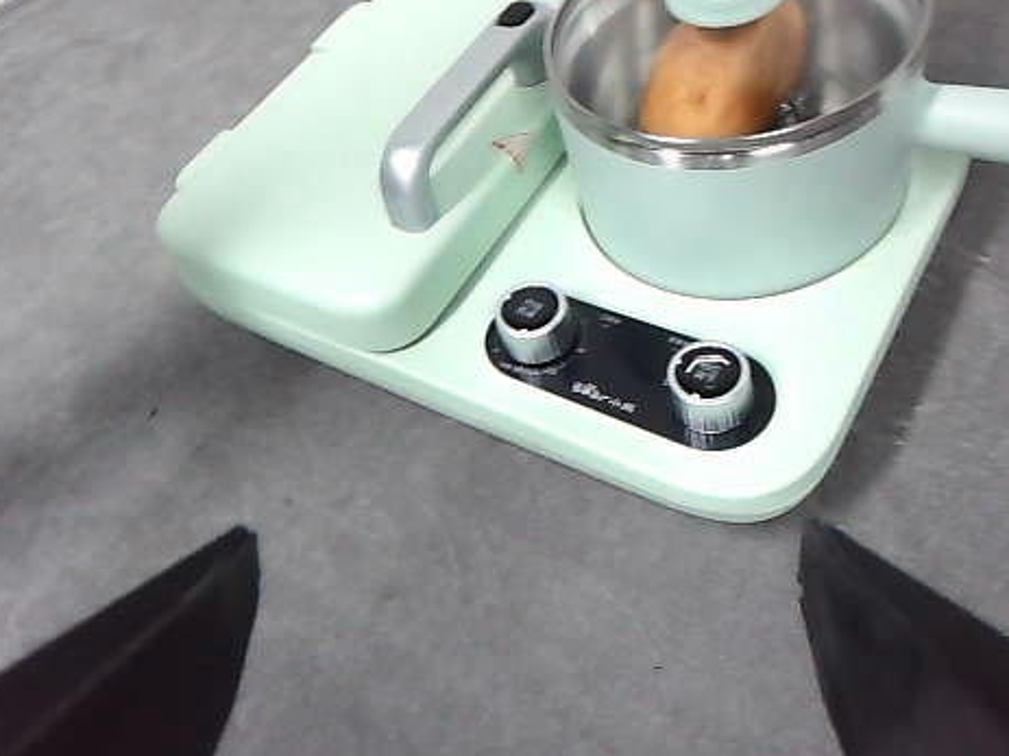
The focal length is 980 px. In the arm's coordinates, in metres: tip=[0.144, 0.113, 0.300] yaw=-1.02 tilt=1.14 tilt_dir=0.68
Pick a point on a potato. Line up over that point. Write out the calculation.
Potato: at (724, 79)
Spot straight below the gripper: below the picture
Error right in the picture ≈ 0.047 m
Error up in the picture ≈ 0.292 m
Picture right, in the arm's axes = (cos(yaw), sin(yaw)) = (cos(-1.02), sin(-1.02)) = (0.523, -0.852)
Picture up, in the arm's axes = (-sin(yaw), cos(yaw)) = (0.852, 0.523)
Move = error right × picture right + error up × picture up = 0.047 × (0.523, -0.852) + 0.292 × (0.852, 0.523) = (0.273, 0.113) m
Goal = tip + move = (0.144, 0.113) + (0.273, 0.113) = (0.417, 0.226) m
Length of the move = √(0.273² + 0.113²) = 0.295 m
Lined up before the move (within 0.02 m)? 0.295 ≥ 0.02, so no
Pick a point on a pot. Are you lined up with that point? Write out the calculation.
Pot: at (750, 194)
Spot straight below the gripper: below the picture
Error right in the picture ≈ 0.048 m
Error up in the picture ≈ 0.236 m
Picture right, in the arm's axes = (cos(yaw), sin(yaw)) = (cos(-1.02), sin(-1.02)) = (0.523, -0.852)
Picture up, in the arm's axes = (-sin(yaw), cos(yaw)) = (0.852, 0.523)
Move = error right × picture right + error up × picture up = 0.048 × (0.523, -0.852) + 0.236 × (0.852, 0.523) = (0.226, 0.083) m
Goal = tip + move = (0.144, 0.113) + (0.226, 0.083) = (0.370, 0.196) m
Length of the move = √(0.226² + 0.083²) = 0.241 m
Lined up (within 0.02 m)? 0.241 ≥ 0.02, so no
